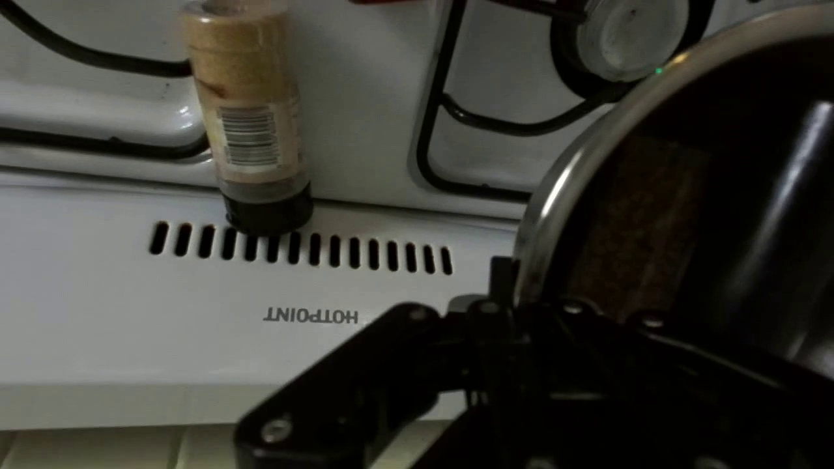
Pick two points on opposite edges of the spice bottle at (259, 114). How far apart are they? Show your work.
True size ≈ 4.0 cm
Edges: (204, 122), (298, 110)
Size in pixels = √((298 − 204)² + (122 − 110)²) = 95 px
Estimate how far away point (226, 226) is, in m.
0.254
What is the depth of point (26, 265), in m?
0.216
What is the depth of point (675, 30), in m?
0.275
